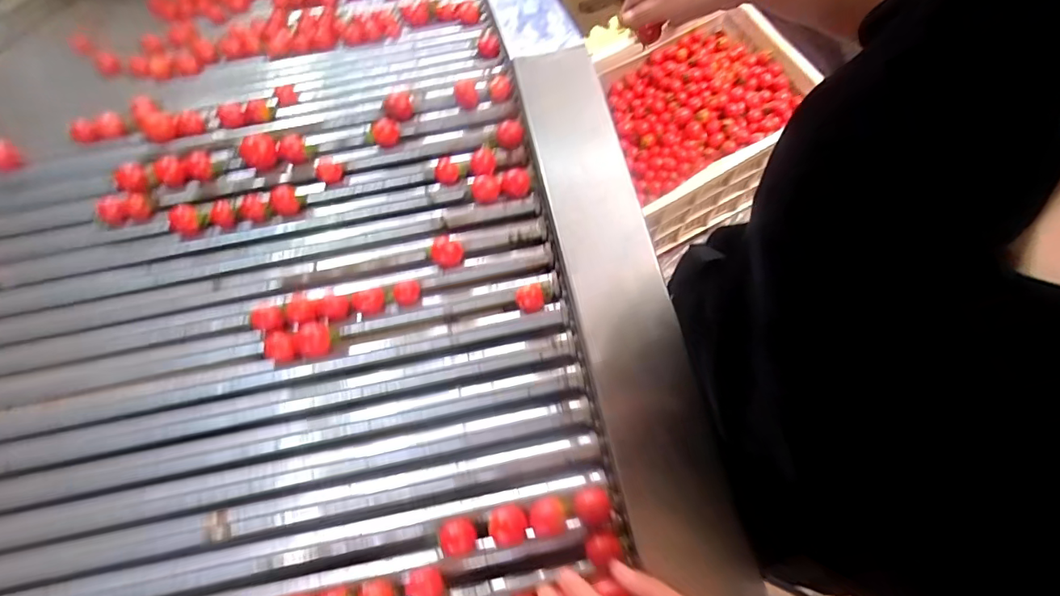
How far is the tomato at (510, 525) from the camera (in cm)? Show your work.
Edges: (508, 504), (508, 547)
Actual span ≈ 3.5 cm
Span in pixels = 547 − 504 = 43 px
Focal length ≈ 490 px
Distance from the camera = focal length × actual span ÷ span in pixels = 490 × 3.5 ÷ 43 = 39.9 cm
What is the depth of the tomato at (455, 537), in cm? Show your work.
Edges: (458, 517), (458, 557)
Actual span ≈ 3.3 cm
Span in pixels = 557 − 517 = 40 px
Distance from the camera = focal length × actual span ÷ span in pixels = 490 × 3.3 ÷ 40 = 40.4 cm
